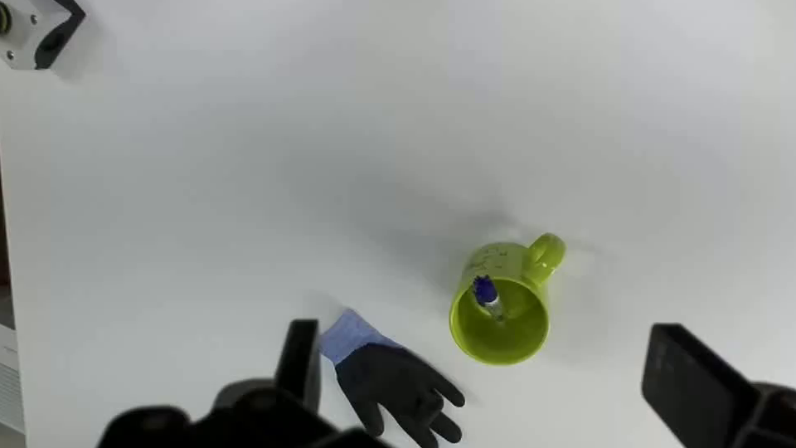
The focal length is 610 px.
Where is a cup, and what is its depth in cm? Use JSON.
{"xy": [499, 342], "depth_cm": 57.1}
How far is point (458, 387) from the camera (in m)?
0.672
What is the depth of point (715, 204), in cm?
53.9
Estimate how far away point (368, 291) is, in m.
0.658
